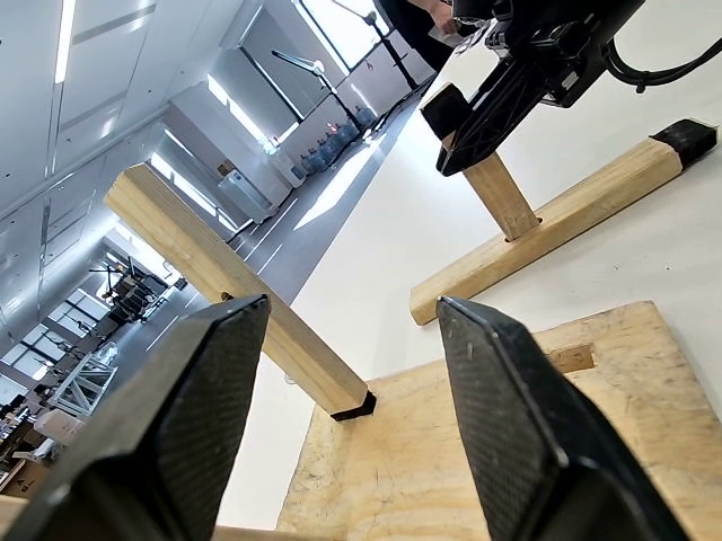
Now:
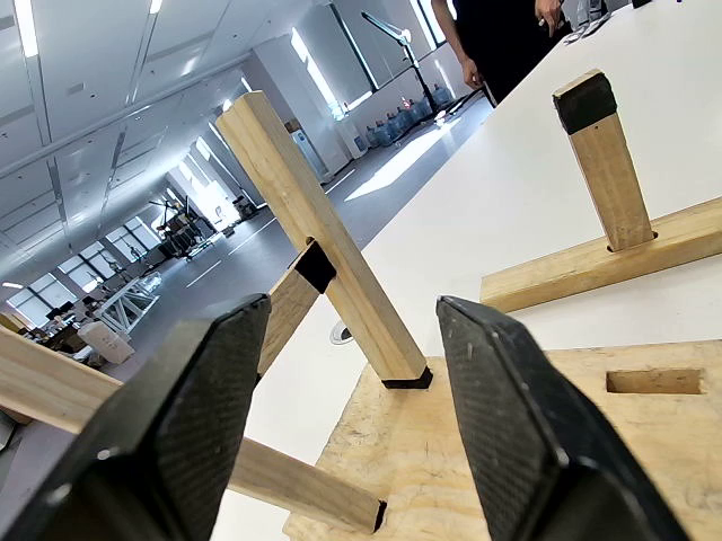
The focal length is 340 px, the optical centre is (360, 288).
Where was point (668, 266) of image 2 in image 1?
[560, 249]
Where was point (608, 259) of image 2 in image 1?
[507, 249]
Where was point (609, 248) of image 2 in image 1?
[506, 239]
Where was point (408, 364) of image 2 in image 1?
[349, 394]
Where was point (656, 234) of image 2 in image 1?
[540, 220]
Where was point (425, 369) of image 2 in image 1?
[367, 394]
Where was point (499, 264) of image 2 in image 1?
[426, 272]
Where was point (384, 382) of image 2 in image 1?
[333, 416]
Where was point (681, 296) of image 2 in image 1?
[574, 275]
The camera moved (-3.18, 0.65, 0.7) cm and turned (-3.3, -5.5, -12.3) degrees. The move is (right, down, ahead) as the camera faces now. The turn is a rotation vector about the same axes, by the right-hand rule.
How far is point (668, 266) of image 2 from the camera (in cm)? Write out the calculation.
Match in image 1: (560, 249)
Lens distortion: small
Corrected for the turn = (560, 249) rotated by (3.3, 5.5, 12.3) degrees = (614, 276)
Parallax in x = 614 - 668 = -54 px
Pixels from centre = 614 - 360 = 254 px
Depth = (focal length * move right - pixels from centre * move ahead) / parallax = (340 * (-3.18) - 254 * 0.7) / (-54) = (-1081.2 - 177.8) / (-54) = -1259 / (-54) = 23.3 cm
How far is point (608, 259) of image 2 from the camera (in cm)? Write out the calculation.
Match in image 1: (507, 249)
Lens distortion: small
Corrected for the turn = (507, 249) rotated by (3.3, 5.5, 12.3) degrees = (556, 264)
Parallax in x = 556 - 608 = -52 px
Pixels from centre = 556 - 360 = 196 px
Depth = (focal length * move right - pixels from centre * move ahead) / parallax = (340 * (-3.18) - 196 * 0.7) / (-52) = (-1081.2 - 137.2) / (-52) = -1218.4 / (-52) = 23.4 cm
